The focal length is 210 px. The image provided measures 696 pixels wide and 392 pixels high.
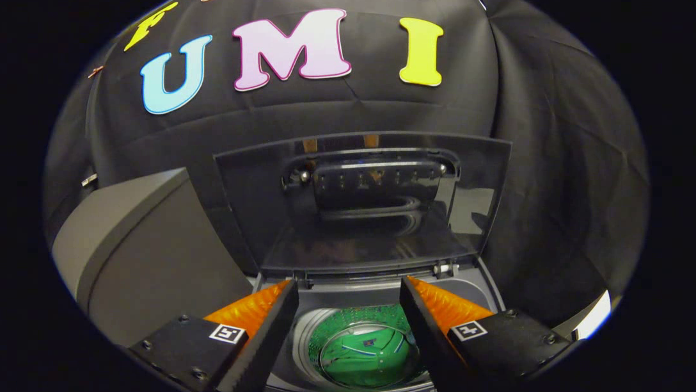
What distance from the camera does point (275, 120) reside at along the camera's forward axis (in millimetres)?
548

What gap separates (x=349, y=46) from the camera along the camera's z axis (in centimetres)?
44.5

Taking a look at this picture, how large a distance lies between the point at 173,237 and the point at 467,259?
1.348 feet

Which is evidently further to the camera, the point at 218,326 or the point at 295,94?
the point at 295,94

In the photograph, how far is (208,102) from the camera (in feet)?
1.546

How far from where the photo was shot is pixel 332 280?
0.998ft

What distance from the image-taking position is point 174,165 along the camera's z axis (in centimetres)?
55.0

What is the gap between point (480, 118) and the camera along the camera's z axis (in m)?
0.595

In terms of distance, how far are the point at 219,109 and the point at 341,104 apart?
0.375 meters

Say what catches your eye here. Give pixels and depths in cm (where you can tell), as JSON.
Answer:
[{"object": "lid", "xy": [361, 198], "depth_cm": 22.1}, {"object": "grey cabinet", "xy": [146, 255]}, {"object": "washing machine", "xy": [482, 293], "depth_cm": 23.2}]

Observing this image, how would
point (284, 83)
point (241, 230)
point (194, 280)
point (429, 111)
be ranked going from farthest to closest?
point (429, 111) > point (284, 83) > point (241, 230) > point (194, 280)

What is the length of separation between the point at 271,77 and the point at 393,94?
0.357m

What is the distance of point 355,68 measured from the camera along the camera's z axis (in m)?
0.487

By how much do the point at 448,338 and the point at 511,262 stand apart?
2.685ft

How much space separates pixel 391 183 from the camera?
0.692 feet

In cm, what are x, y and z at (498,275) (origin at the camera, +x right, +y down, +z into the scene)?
(62.9, 37.5, 64.8)

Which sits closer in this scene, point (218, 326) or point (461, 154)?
point (218, 326)

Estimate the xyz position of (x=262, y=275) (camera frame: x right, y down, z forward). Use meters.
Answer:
(-0.141, 0.149, 0.302)
